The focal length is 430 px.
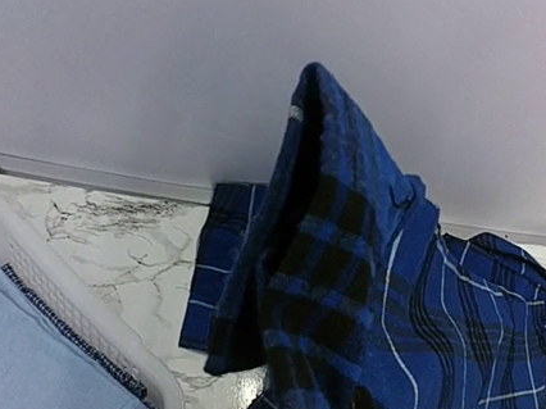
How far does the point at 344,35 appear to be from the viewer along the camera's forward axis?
34.8 centimetres

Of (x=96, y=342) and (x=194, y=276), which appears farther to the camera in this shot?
(x=194, y=276)

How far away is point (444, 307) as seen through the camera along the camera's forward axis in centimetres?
44.4

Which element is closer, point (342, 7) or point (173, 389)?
point (173, 389)

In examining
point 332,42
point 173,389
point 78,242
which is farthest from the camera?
point 78,242

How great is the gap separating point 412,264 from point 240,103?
0.256m

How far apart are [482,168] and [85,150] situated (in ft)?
1.553

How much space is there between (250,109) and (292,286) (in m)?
0.348

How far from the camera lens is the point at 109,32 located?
0.353 metres

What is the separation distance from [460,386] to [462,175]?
24.8cm

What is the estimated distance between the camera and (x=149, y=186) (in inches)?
19.64

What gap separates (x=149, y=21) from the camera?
34.3 centimetres

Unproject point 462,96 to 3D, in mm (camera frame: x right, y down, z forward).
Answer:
(187, -107, 391)

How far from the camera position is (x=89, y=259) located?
425mm

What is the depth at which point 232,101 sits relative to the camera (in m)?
0.414

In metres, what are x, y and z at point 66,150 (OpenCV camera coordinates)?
(-0.250, -0.061, 0.478)

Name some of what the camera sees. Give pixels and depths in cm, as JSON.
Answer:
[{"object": "plaid shirt", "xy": [423, 313], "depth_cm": 43.2}]

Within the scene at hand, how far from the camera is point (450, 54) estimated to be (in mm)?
353
